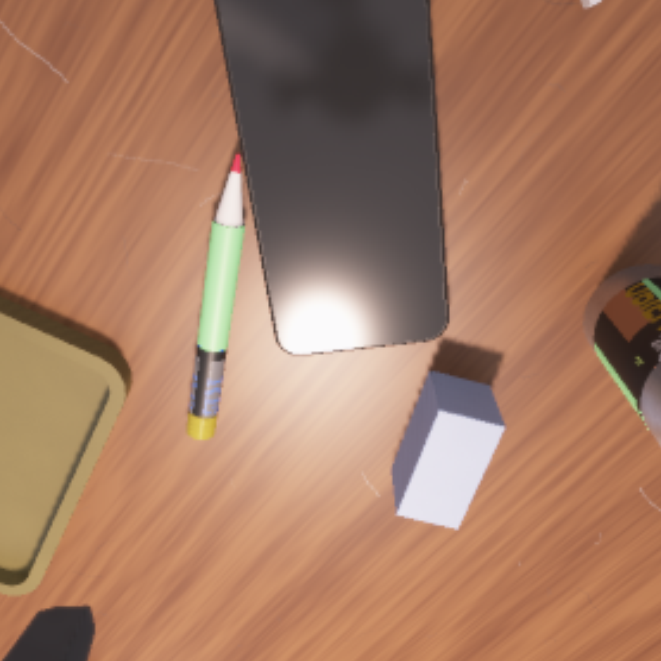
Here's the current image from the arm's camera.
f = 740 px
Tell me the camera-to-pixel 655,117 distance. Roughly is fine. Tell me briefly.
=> 0.29 m from the camera.
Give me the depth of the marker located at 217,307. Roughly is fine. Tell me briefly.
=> 0.30 m, roughly.
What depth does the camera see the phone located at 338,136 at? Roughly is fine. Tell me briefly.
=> Around 0.28 m.
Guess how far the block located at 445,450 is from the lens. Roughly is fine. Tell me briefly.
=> Its depth is about 0.31 m.
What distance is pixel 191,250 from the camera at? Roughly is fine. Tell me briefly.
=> 0.31 m, roughly.
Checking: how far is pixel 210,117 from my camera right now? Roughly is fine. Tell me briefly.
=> Looks like 0.29 m.
